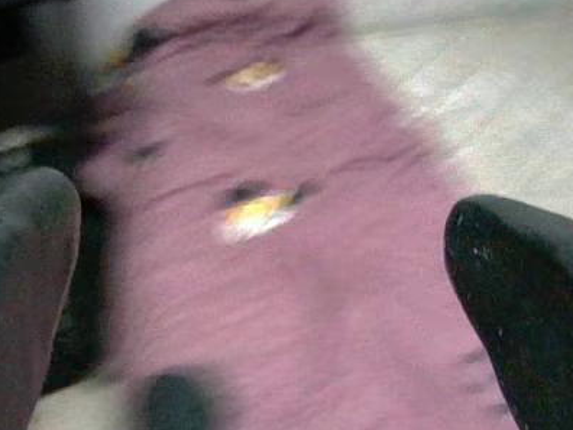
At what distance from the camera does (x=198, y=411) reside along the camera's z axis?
1.744 ft

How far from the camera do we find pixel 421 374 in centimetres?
55.1

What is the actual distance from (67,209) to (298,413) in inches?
18.36

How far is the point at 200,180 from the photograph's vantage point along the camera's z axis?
0.840m

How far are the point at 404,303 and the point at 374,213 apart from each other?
0.531 feet

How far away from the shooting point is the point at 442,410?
520 mm

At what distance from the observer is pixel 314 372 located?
561 millimetres

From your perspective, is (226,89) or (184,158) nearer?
(184,158)

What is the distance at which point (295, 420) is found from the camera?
520mm

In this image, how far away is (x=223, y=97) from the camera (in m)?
1.053

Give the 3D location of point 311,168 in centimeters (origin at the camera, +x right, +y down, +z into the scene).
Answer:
(3.4, -6.7, 85.3)

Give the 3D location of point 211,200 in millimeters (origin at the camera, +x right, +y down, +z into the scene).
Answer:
(-103, -20, 801)

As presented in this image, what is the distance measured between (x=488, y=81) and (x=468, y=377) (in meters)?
0.751

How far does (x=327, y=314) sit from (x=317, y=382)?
0.271 ft

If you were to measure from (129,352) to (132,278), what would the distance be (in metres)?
0.114

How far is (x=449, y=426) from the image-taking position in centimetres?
50.7

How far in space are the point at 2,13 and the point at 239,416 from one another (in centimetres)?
71.5

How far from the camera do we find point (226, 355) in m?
0.583

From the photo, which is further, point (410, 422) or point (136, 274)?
point (136, 274)

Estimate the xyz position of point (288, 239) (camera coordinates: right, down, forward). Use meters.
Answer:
(0.001, 0.030, 0.724)

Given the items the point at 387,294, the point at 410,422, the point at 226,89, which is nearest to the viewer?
the point at 410,422

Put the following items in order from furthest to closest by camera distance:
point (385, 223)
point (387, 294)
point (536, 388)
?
point (385, 223)
point (387, 294)
point (536, 388)

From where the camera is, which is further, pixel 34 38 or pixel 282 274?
pixel 34 38
